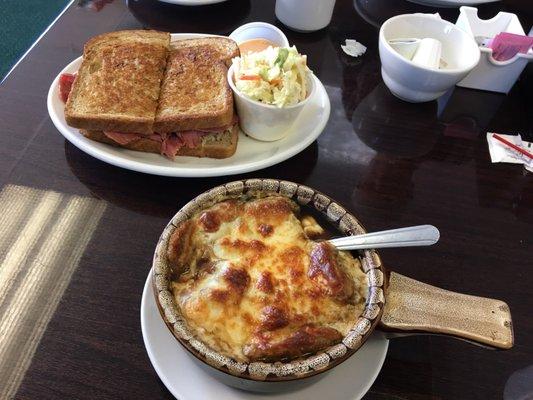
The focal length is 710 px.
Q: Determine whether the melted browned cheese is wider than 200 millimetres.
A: No
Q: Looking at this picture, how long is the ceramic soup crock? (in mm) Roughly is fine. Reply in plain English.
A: About 194 millimetres, I think.
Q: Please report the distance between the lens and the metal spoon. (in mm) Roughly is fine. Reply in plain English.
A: I'd estimate 407 millimetres.
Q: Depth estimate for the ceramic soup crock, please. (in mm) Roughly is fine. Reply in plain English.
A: The depth is 380 millimetres.
